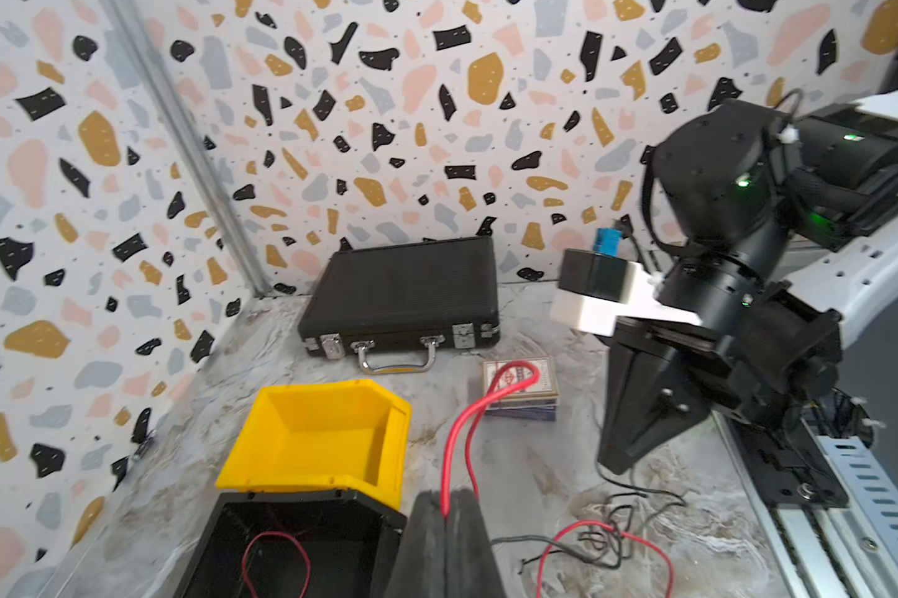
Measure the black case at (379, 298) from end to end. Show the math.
Physical size ≈ 29.1 cm
Edge pixels: (309, 304), (497, 290)
Apparent size = sqrt((497 - 309)^2 + (304 - 290)^2) = 189 px
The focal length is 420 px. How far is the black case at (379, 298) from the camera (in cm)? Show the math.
Distance = focal length * physical size / apparent size = 420 * 29.1 / 189 = 64.7 cm
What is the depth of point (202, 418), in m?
0.59
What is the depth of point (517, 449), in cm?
48.3
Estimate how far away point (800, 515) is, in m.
0.39
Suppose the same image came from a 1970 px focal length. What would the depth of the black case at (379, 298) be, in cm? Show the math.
Distance = focal length * physical size / apparent size = 1970 * 29.1 / 189 = 303.3 cm
